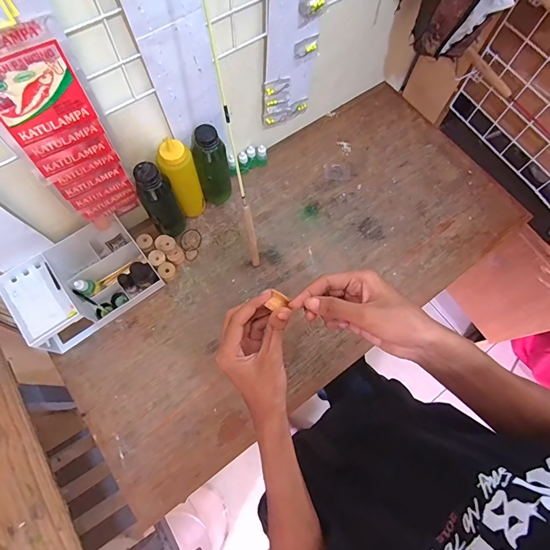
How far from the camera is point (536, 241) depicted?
882mm

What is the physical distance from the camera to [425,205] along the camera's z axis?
80.4 cm

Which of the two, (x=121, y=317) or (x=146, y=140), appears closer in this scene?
(x=146, y=140)

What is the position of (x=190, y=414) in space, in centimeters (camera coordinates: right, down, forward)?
(-15.1, 24.9, 63.7)

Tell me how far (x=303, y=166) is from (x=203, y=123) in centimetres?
27.1

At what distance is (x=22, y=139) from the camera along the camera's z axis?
0.44m

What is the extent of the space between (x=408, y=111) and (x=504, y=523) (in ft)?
2.89

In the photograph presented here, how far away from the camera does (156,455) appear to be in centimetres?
61.2

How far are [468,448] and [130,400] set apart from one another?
21.54 inches

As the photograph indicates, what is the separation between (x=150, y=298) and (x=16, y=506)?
0.37m

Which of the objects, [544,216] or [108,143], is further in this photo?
[544,216]

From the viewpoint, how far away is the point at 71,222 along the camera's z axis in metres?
0.62

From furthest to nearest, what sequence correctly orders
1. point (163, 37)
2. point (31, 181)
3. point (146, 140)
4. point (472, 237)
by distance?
point (472, 237) → point (146, 140) → point (31, 181) → point (163, 37)

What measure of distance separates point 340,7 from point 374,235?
0.42 meters

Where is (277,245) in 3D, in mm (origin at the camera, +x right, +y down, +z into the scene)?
(5, -62, 752)

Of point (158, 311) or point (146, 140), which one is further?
point (158, 311)

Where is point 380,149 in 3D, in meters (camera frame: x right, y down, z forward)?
(0.248, -0.295, 0.841)

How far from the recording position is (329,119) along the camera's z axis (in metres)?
0.87

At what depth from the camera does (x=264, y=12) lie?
535mm

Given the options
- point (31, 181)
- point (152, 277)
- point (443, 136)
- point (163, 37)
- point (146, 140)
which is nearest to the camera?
point (163, 37)

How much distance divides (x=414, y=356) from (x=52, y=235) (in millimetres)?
611

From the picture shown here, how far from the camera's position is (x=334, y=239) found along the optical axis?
773 mm

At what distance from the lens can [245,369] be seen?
374 millimetres
